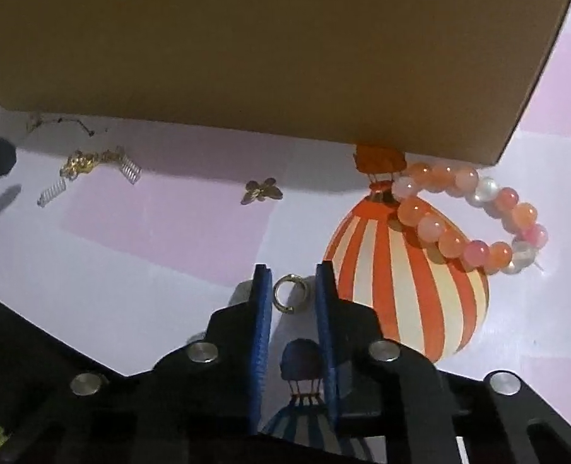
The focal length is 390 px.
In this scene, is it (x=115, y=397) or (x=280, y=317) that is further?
(x=280, y=317)

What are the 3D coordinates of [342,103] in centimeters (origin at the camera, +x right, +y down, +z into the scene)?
(2.2, -4.8, 14.0)

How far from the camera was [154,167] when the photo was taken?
16.9 cm

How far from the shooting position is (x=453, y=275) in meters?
0.131

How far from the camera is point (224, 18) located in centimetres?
11.5

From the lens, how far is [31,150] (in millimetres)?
187

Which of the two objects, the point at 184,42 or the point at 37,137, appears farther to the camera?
the point at 37,137

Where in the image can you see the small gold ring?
[288, 294]

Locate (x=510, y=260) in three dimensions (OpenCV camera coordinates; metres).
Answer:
(0.082, 0.013, 0.125)

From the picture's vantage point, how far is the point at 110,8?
11.8 centimetres

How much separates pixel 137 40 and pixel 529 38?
0.463 ft

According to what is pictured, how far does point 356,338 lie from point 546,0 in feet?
0.349

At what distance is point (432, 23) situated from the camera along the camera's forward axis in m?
0.097

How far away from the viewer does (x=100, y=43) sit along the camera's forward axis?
137mm

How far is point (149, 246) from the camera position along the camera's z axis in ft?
0.496

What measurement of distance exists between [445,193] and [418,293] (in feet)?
0.134

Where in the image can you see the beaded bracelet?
(471, 217)

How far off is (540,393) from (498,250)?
0.056m

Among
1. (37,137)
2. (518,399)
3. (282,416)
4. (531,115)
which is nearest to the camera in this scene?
(518,399)
